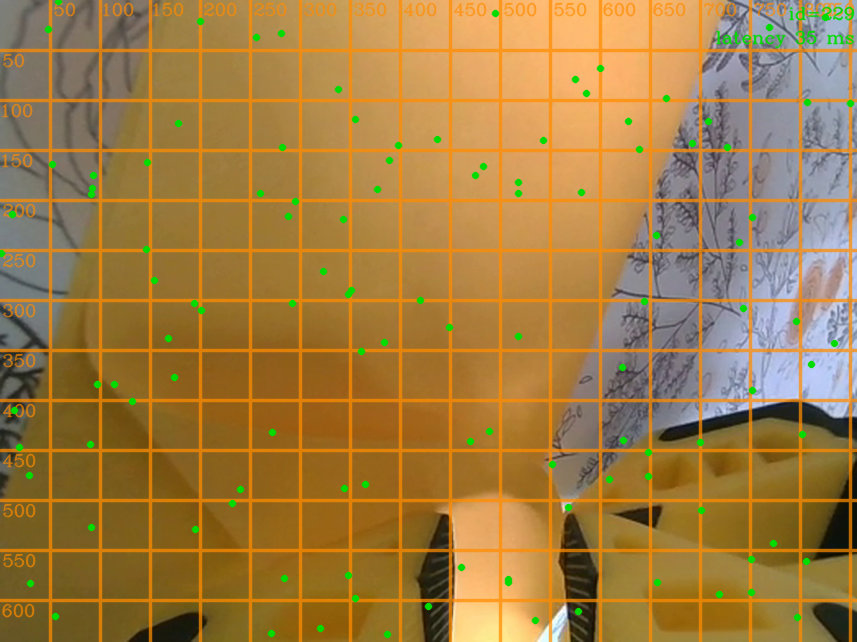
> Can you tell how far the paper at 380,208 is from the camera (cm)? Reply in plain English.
Approximately 8.5 cm.
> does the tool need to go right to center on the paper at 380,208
no
